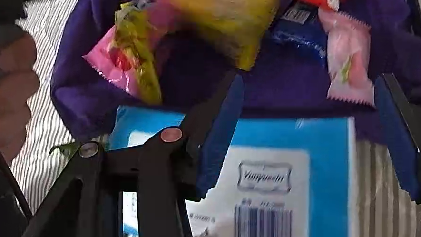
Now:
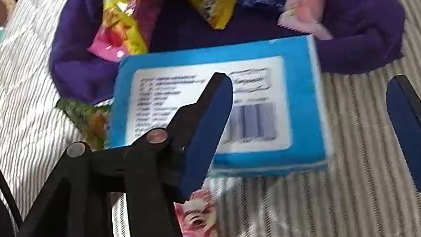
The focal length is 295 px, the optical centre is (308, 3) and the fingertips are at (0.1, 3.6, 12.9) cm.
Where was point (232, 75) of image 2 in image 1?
[245, 166]
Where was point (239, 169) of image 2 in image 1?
out of view
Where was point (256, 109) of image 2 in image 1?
[270, 216]
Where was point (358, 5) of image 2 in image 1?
[419, 63]
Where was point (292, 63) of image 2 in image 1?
[324, 160]
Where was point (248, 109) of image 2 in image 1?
[260, 213]
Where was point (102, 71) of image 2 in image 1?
[103, 107]
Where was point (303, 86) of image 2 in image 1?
[332, 191]
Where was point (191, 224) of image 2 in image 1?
out of view
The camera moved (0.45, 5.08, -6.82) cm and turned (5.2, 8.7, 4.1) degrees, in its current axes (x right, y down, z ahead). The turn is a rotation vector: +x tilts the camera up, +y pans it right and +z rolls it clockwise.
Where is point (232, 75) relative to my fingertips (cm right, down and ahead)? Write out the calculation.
Match in image 1: (245, 166)
Lens distortion: too large to triangulate
Depth by eye ≈ 18.8 cm
Right of the camera ≈ -5.1 cm
Down from the camera ≈ 4.8 cm
From the fingertips = (right, down, depth) - fingertips = (-5.1, 4.8, 18.8) - (0.1, 3.6, 12.9) = (-5.2, 1.2, 5.9) cm
Between the fingers? no
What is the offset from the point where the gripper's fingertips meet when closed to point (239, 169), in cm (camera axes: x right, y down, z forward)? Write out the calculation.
Match in image 1: out of view, so can't triangulate
Depth by eye ≈ 16.2 cm
Right of the camera ≈ -4.4 cm
Down from the camera ≈ 10.5 cm
From the fingertips = (right, down, depth) - fingertips = (-4.4, 10.5, 16.2) - (0.1, 3.6, 12.9) = (-4.5, 6.9, 3.3) cm
Between the fingers? no
